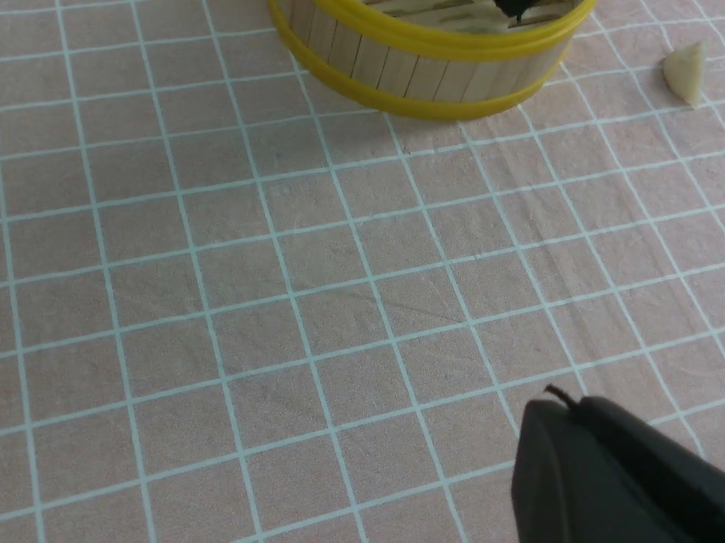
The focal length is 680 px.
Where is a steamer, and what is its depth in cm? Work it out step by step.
Pixel: (418, 72)
Edges: (297, 60), (562, 60)
Span in pixels = 562 - 297 = 265 px
Physical span: about 17.8 cm
Distance from the camera = focal length * physical span / span in pixels = 680 * 17.8 / 265 = 45.7 cm
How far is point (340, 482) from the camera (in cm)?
34.1
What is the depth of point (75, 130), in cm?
41.4
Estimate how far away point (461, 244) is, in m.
0.420
